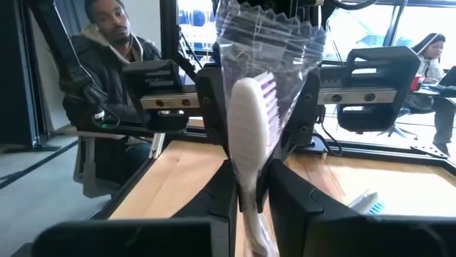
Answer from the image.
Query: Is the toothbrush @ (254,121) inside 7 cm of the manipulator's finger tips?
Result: yes
